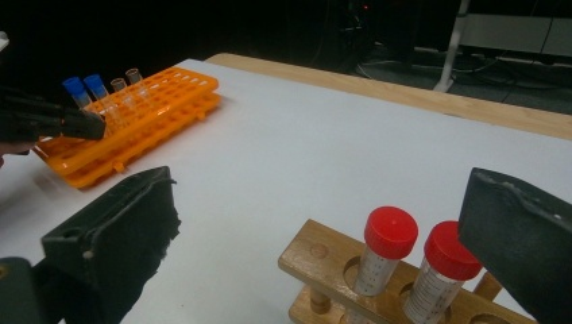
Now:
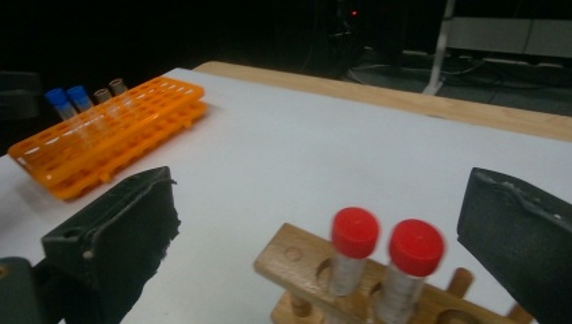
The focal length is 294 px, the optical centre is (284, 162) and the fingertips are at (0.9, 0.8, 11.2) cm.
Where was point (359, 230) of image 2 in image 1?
[396, 230]
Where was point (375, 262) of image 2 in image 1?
[406, 263]
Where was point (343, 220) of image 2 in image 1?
[379, 219]
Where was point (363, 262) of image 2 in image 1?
[396, 262]
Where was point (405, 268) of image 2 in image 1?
[444, 271]
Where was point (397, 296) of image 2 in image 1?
[429, 298]
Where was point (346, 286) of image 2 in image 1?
[375, 286]
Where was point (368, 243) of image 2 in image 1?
[406, 244]
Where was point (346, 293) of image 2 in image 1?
[374, 293]
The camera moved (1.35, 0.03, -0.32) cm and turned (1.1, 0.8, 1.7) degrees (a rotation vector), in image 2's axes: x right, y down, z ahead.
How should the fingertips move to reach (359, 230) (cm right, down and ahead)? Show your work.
Match in image 1: (396, 230)
Lens distortion: small
Without the rotation = (396, 230) rotated by (-1.1, -0.8, -1.7) degrees = (394, 232)
Shift in x = 394 - 359 = 35 px
Pixels from centre = 394 - 284 = 110 px
Depth = (focal length * move right - pixels from centre * move ahead) / shift = (294 * 1.35 - 110 * (-0.32)) / 35 = (396.9 - (-35.2)) / 35 = 432.1 / 35 = 12.3 cm
Right of the camera = (x - centre x) * depth / focal length = (359 - 284) * 12.3 / 294 = 3.1 cm
Down from the camera = (y - centre y) * depth / focal length = (230 - 162) * 12.3 / 294 = 2.8 cm
From the fingertips = (right, down, depth) - fingertips = (3.1, 2.8, 12.3) - (0.9, 0.8, 11.2) = (2.2, 2.0, 1.1) cm
Would closing now pinch that exact spot? no
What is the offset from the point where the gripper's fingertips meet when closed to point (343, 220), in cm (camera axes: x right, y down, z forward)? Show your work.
Match in image 1: (379, 219)
Lens distortion: small
Without the rotation = (379, 219) rotated by (-1.1, -0.8, -1.7) degrees = (377, 222)
Shift in x = 377 - 343 = 34 px
Pixels from centre = 377 - 284 = 93 px
Depth = (focal length * move right - pixels from centre * move ahead) / shift = (294 * 1.35 - 93 * (-0.32)) / 34 = (396.9 - (-29.76)) / 34 = 426.66 / 34 = 12.5 cm
Right of the camera = (x - centre x) * depth / focal length = (343 - 284) * 12.5 / 294 = 2.5 cm
Down from the camera = (y - centre y) * depth / focal length = (220 - 162) * 12.5 / 294 = 2.5 cm
From the fingertips = (right, down, depth) - fingertips = (2.5, 2.5, 12.5) - (0.9, 0.8, 11.2) = (1.6, 1.7, 1.3) cm
Would closing now pinch that exact spot? no
